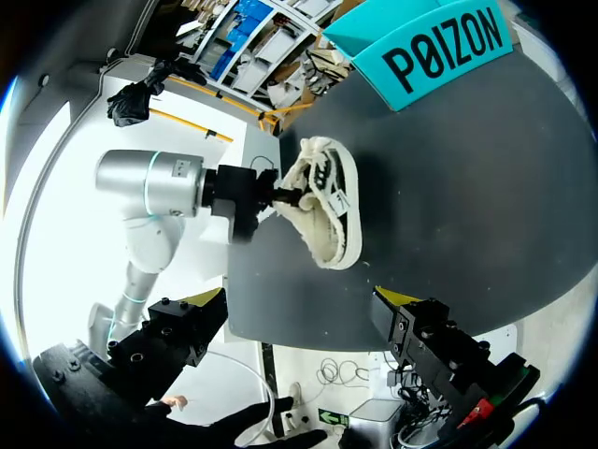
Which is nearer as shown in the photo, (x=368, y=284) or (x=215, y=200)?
(x=215, y=200)

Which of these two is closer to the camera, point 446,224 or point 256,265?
point 446,224

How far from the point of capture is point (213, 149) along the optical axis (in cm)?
182.0

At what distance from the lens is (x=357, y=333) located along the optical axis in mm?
293

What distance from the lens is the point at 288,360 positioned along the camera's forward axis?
139.9 centimetres

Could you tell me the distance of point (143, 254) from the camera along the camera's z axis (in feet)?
0.804

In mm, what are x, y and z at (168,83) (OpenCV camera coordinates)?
(-1508, -1584, 1446)

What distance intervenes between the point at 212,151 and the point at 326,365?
85.63 inches

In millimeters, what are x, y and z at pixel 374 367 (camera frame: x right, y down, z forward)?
(394, 775, 793)

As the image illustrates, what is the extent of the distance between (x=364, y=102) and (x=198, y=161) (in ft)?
1.296

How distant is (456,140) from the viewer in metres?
0.226

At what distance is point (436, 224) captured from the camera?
0.240 m

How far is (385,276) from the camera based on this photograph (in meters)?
0.287

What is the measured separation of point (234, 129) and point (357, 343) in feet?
7.871

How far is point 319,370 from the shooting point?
1.156 metres

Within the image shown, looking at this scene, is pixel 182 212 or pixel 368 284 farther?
pixel 368 284

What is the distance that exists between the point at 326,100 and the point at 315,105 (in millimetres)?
52
